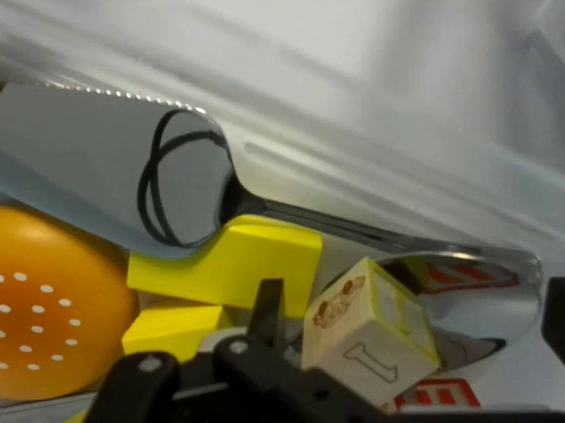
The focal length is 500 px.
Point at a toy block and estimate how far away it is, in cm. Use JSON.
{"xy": [362, 334], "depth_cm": 15.2}
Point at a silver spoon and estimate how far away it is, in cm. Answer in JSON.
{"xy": [493, 306], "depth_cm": 18.5}
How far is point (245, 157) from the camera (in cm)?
17.3
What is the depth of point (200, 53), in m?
0.160
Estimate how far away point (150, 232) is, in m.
0.159
